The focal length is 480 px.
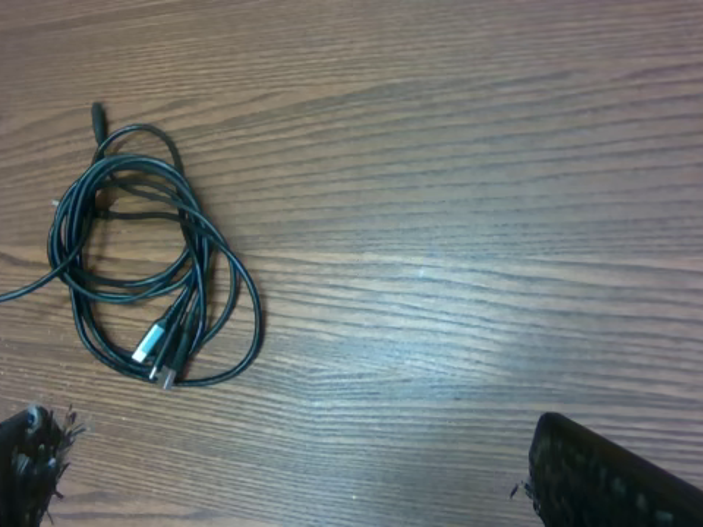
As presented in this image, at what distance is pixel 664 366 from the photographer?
0.260m

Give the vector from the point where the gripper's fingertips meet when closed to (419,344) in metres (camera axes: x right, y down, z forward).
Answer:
(0.049, 0.013, 0.188)

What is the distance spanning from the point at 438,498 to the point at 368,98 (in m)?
0.251

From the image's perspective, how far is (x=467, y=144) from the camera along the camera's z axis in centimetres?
30.7

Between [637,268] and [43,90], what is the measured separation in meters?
0.464

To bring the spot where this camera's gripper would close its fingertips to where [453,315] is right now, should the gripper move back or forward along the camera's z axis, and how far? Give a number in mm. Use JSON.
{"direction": "forward", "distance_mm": 189}

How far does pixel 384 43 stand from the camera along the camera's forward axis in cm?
33.5

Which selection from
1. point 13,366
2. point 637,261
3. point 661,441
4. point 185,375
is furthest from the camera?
point 13,366

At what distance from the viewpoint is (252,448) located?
0.284m

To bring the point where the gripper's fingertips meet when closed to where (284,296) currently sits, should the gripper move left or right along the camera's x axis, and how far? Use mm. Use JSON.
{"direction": "left", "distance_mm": 33}

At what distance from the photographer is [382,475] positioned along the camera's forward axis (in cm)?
26.9

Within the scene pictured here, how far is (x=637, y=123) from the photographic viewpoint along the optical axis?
11.52 inches

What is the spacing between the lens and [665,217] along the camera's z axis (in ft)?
0.911

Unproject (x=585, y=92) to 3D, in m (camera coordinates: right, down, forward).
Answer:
(0.141, -0.104, 0.303)

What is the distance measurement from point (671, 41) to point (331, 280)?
24.7 centimetres

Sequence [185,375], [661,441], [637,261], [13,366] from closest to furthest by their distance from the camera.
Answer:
1. [661,441]
2. [637,261]
3. [185,375]
4. [13,366]

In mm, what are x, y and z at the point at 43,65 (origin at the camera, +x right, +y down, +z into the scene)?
(-274, -177, 392)

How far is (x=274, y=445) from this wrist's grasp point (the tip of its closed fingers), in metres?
0.206

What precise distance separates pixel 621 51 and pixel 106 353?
0.385m

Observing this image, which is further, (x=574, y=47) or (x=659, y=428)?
(x=574, y=47)

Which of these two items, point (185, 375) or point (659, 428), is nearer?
point (659, 428)

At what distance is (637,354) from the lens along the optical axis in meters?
0.263

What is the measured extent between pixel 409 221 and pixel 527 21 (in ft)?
0.509

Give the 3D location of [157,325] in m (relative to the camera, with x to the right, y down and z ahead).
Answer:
(-0.128, 0.041, 0.302)

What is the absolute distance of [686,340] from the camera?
0.858ft

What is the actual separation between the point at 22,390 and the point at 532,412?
1.112 ft

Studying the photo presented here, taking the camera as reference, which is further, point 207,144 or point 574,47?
point 207,144
